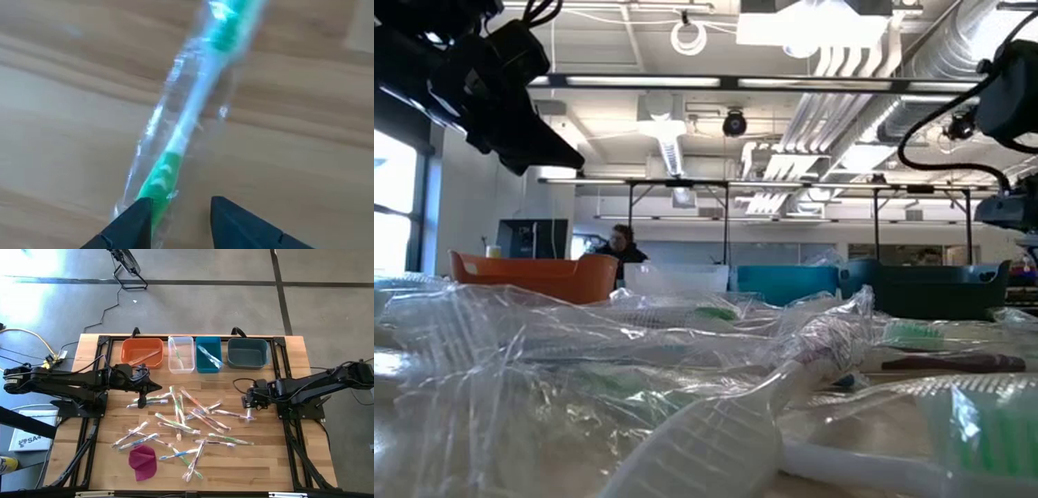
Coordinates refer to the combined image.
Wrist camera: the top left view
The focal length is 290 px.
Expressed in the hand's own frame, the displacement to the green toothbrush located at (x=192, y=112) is 0.1 cm to the right, 3.5 cm up and 0.2 cm forward.
